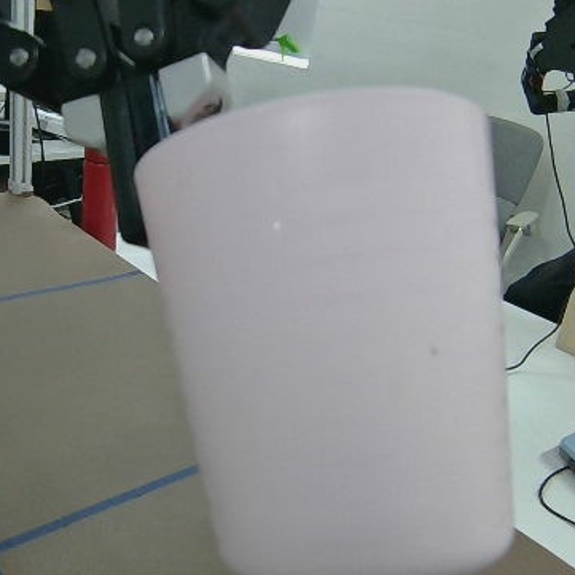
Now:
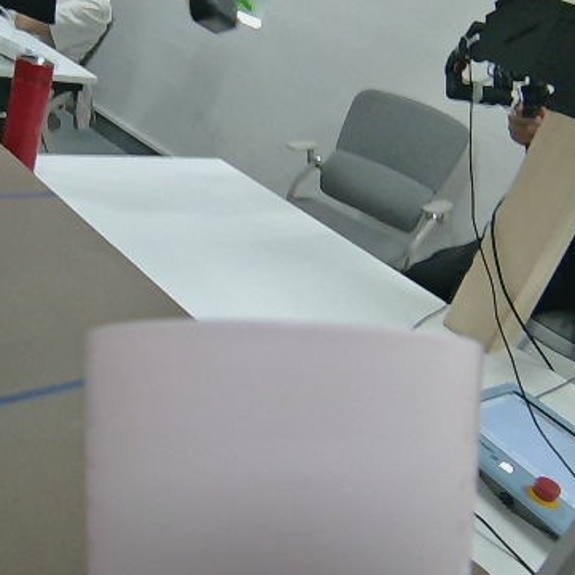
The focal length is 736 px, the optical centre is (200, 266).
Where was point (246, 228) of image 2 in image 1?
hidden
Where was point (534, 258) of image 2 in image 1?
out of view
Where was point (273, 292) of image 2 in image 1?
hidden
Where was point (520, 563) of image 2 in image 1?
out of view
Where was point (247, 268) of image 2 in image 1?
hidden
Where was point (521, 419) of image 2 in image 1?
out of view
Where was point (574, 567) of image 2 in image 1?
out of view
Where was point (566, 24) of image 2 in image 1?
out of view
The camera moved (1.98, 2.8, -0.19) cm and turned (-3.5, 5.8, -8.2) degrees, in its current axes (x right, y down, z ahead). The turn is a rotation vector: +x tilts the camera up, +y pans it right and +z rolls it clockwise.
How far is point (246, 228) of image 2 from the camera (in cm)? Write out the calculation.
Match in image 1: hidden, so can't triangulate
Depth by eye ≈ 144.9 cm
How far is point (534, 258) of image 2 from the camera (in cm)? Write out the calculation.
Match in image 1: out of view, so can't triangulate
Depth by eye ≈ 117.7 cm
